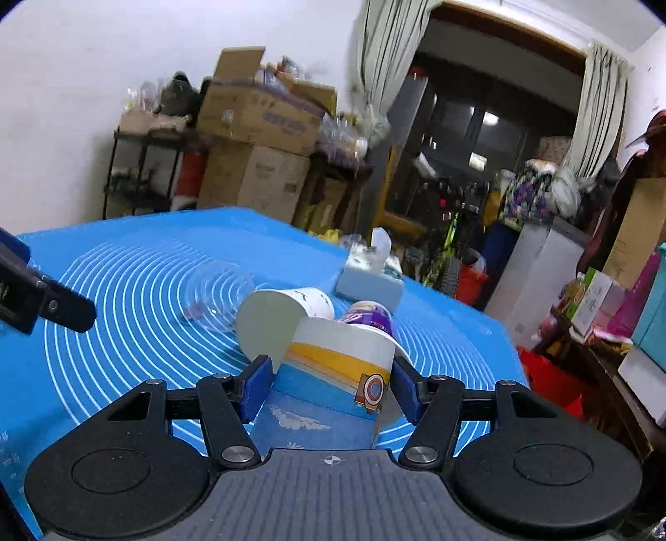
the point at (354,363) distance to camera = 0.12 m
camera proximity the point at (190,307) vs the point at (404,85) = The point at (190,307)
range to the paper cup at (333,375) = 0.12 m
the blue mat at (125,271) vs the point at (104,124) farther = The point at (104,124)
